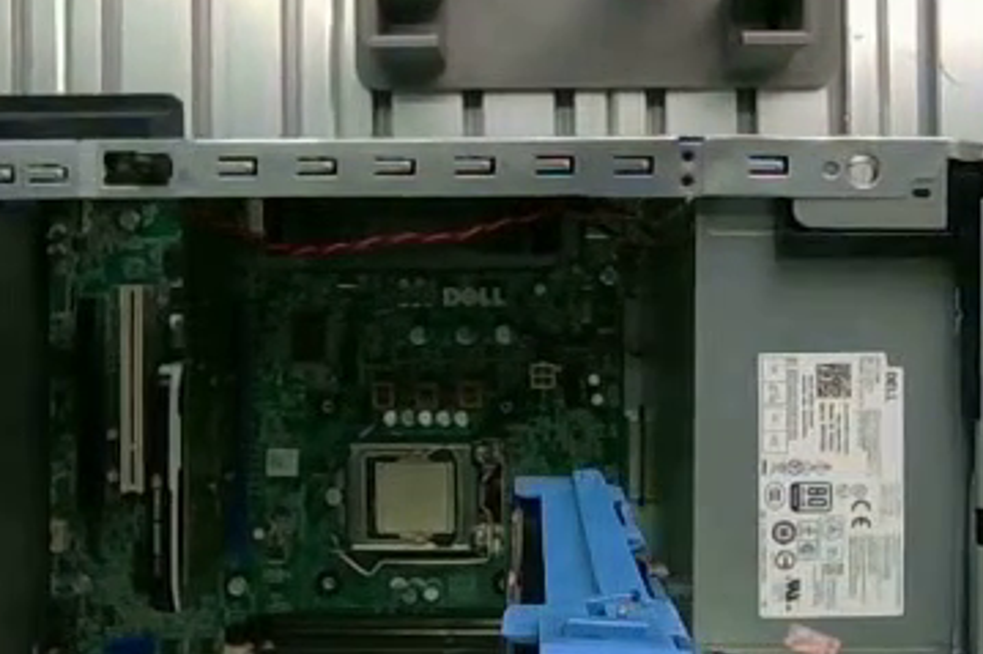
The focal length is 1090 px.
Measured from the camera, the motherboard located at <302, 403> is 17.9 in away.
Physically, the white sticker located at <828, 403> is about 3.0 in in length.
The true width of the white sticker located at <828, 403> is 1.6 in.
The white sticker located at <828, 403> lies at roughly 12.4 in from the camera.
